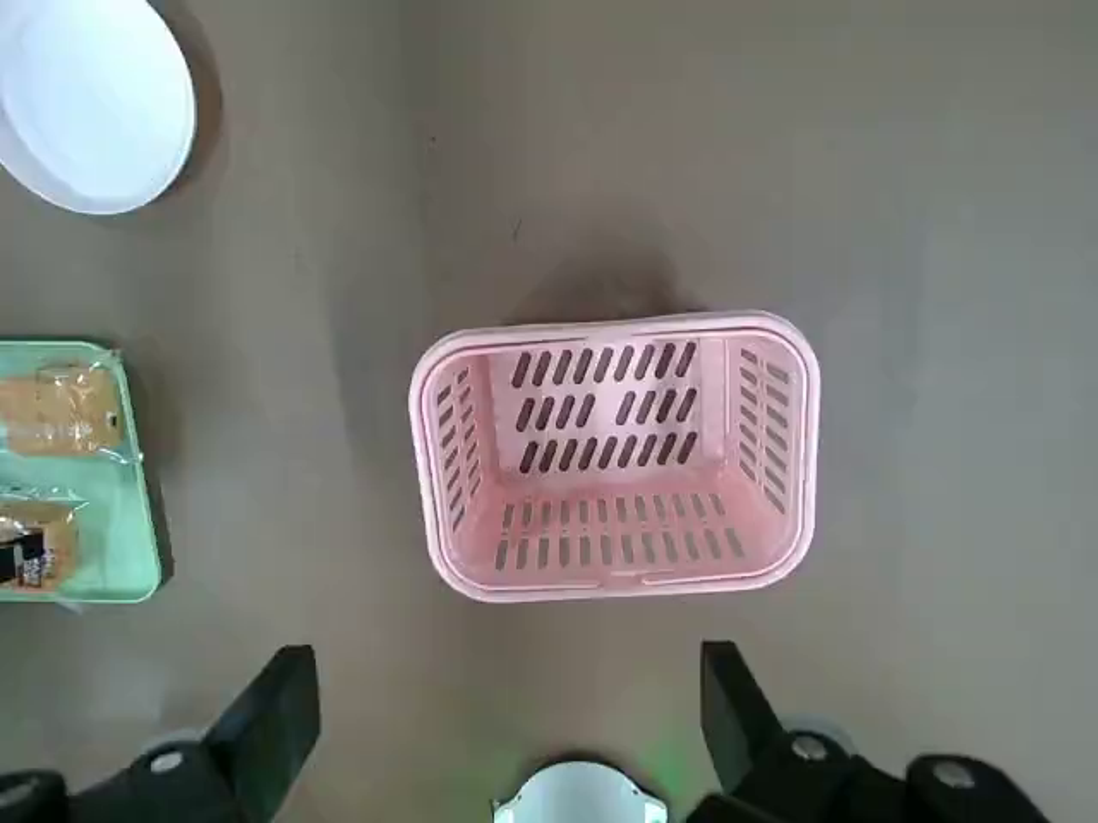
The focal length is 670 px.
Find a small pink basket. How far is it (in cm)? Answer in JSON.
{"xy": [601, 458], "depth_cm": 61.4}
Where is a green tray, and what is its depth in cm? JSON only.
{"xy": [120, 558], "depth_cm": 66.0}
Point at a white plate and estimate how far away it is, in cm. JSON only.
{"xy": [96, 90], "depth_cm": 53.8}
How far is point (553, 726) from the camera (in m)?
0.697
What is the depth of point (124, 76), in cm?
53.4
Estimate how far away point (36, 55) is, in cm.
53.3
